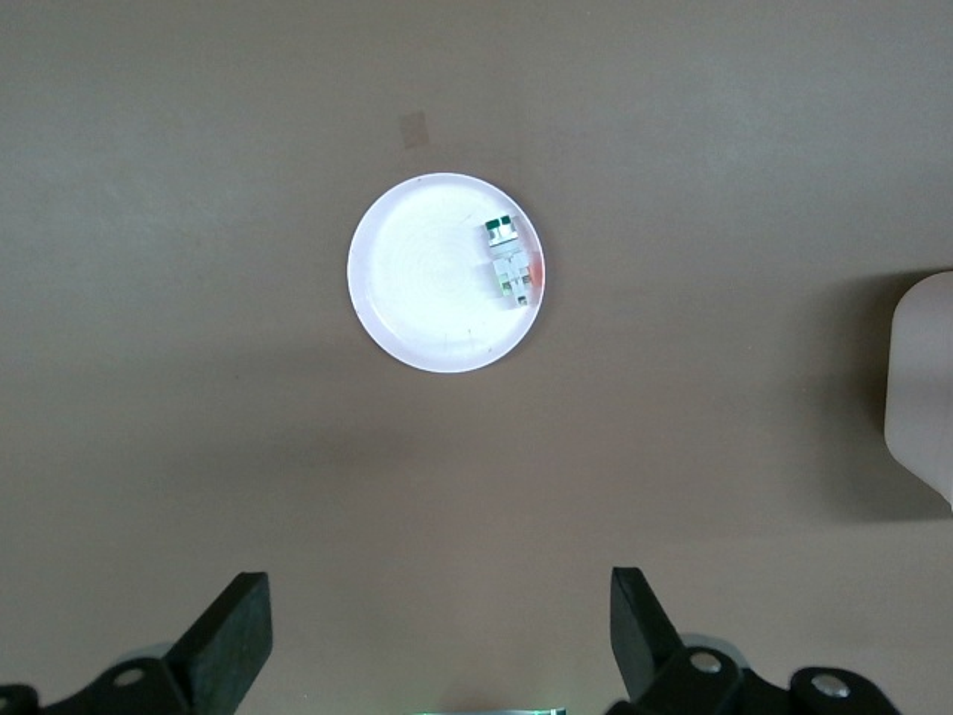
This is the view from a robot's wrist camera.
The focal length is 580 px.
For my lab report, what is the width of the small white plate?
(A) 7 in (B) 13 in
A
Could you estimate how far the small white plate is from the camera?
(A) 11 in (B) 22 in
B
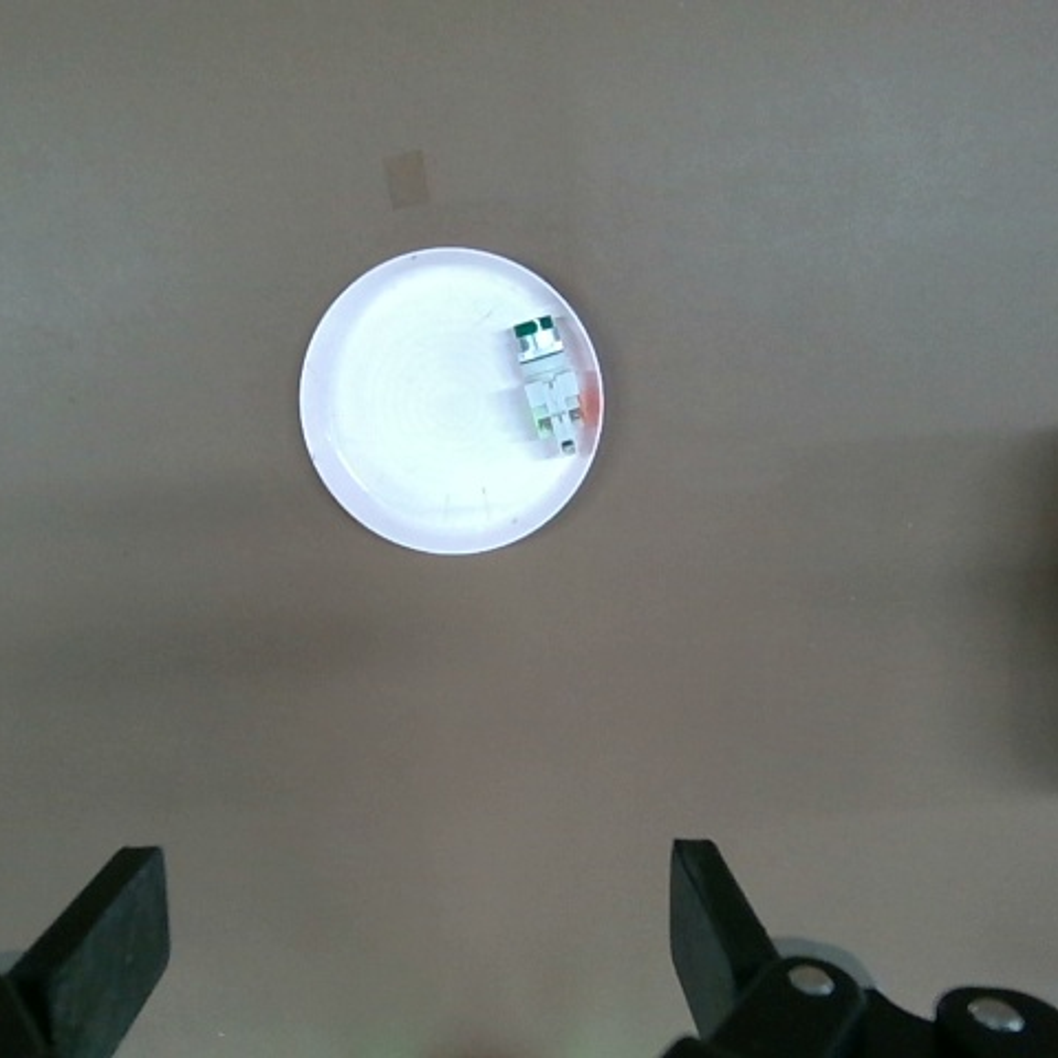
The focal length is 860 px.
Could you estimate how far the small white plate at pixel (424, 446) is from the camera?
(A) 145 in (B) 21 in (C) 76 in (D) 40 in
B
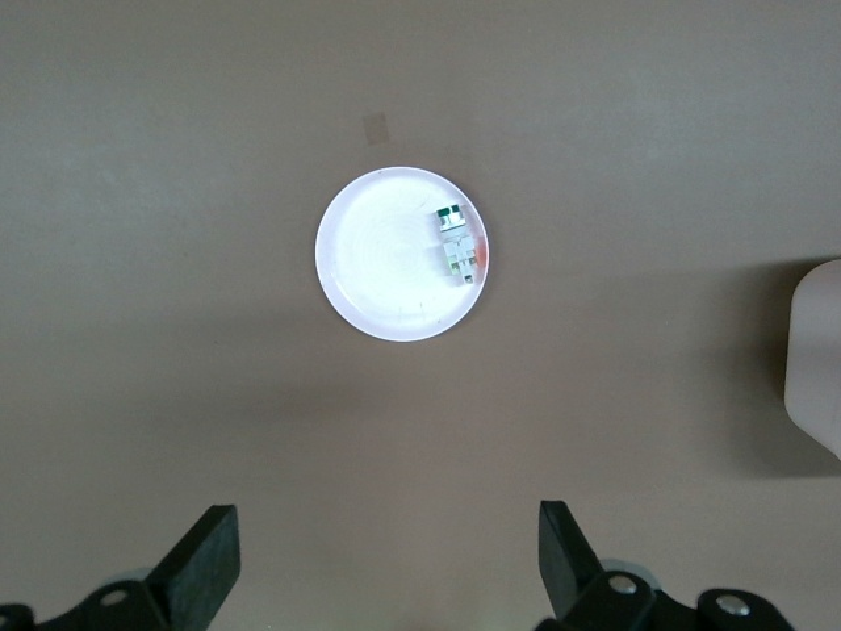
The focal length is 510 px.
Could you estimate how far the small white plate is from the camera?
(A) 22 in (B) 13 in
A
